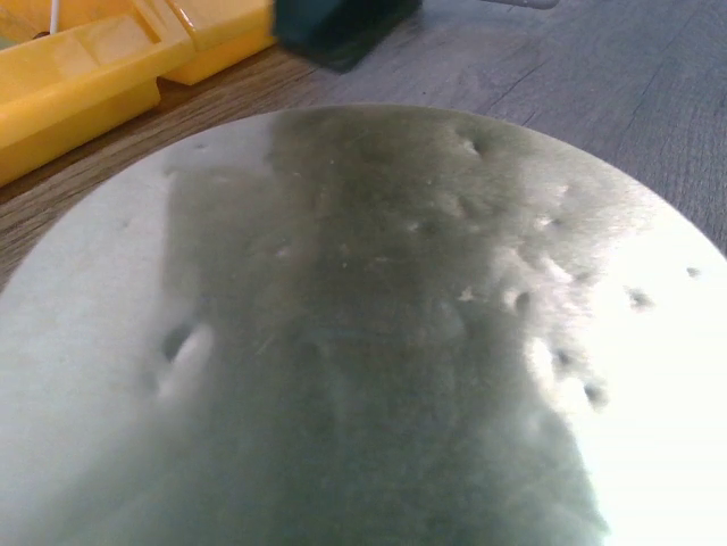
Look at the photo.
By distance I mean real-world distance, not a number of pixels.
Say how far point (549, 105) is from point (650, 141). Approximately 42 mm.
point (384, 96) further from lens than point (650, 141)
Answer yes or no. yes
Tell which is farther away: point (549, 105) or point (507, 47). It would be point (507, 47).
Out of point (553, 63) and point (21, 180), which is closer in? It looks like point (21, 180) is nearer.
